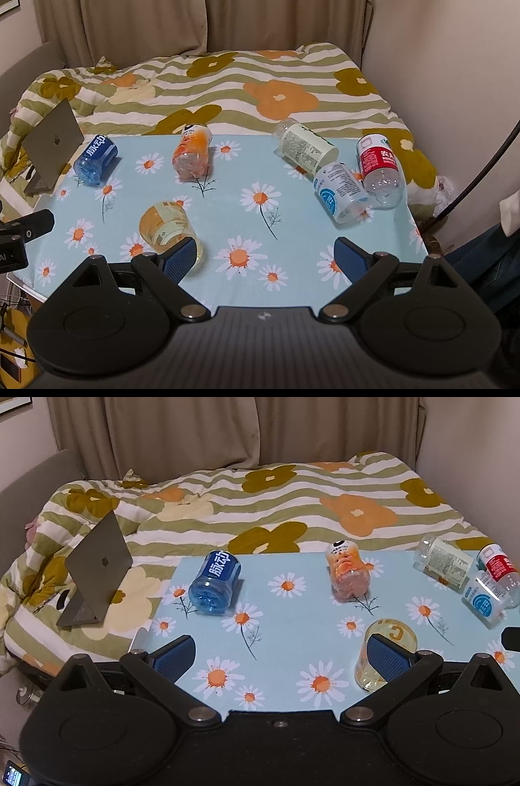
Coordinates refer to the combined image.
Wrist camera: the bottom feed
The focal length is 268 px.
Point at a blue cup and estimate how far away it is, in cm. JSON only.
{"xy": [215, 583], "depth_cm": 37.4}
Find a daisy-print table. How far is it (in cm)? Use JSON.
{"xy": [287, 615], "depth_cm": 40.0}
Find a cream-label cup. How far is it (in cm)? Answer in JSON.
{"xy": [442, 562], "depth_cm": 40.5}
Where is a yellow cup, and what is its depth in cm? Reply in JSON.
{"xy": [404, 635], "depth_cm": 27.0}
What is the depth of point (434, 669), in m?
0.08
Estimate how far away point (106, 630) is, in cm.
61.6
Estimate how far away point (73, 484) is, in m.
0.92
